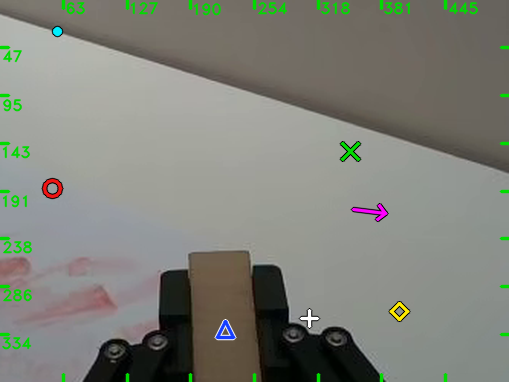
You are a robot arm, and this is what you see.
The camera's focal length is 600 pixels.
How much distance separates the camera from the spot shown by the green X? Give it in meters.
From the look of it, the spot shown by the green X is 0.377 m from the camera.
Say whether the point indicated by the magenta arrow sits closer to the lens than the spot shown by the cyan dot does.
yes
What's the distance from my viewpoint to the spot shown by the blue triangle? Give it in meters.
Along the camera's viewing axis, the spot shown by the blue triangle is 0.151 m out.
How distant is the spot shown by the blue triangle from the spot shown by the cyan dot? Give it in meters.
Going straight from the spot shown by the cyan dot to the spot shown by the blue triangle covers 0.415 m.
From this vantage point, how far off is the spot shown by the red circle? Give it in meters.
The camera is separated from the spot shown by the red circle by 0.335 m.
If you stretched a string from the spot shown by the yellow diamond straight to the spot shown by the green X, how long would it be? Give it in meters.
Between the spot shown by the yellow diamond and the spot shown by the green X, the distance is 0.119 m.
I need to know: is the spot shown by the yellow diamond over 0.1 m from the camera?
yes
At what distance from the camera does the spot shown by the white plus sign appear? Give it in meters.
The spot shown by the white plus sign sits 0.282 m from the camera.
